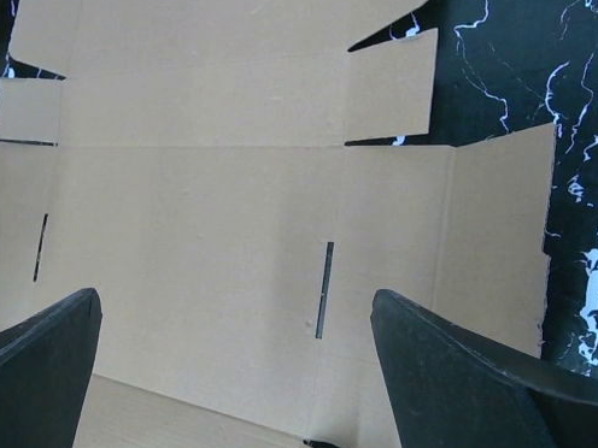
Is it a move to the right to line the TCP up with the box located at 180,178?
no
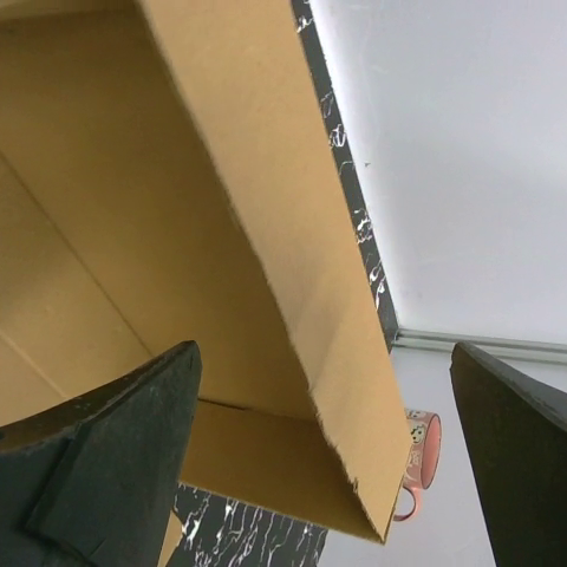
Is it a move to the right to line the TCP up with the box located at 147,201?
no
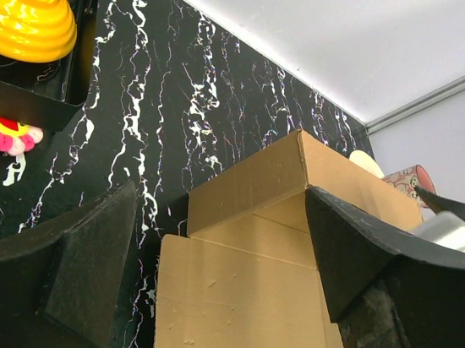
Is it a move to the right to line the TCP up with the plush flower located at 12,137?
no
